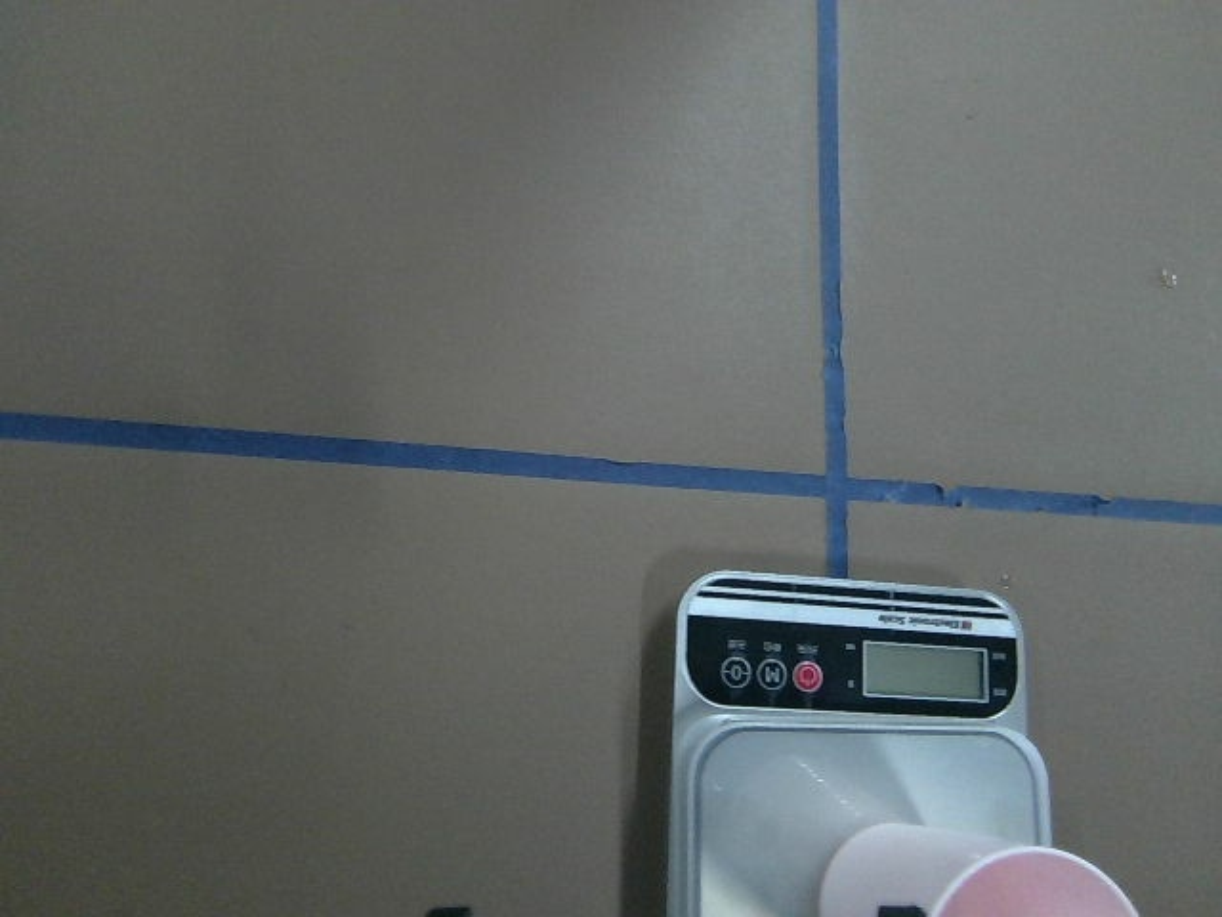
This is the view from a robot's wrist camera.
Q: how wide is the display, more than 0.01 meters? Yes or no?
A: Yes.
